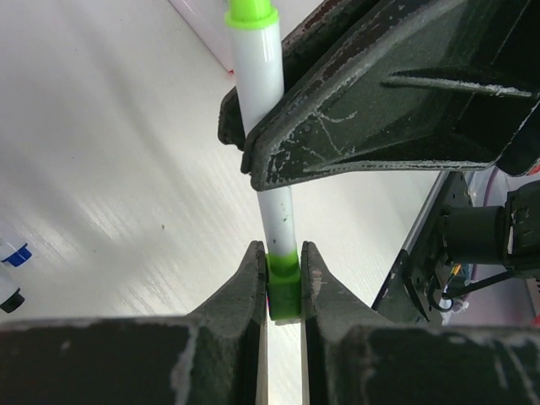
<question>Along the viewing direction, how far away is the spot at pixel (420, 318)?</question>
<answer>It's 356 millimeters away.</answer>
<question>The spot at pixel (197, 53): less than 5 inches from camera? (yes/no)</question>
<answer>no</answer>
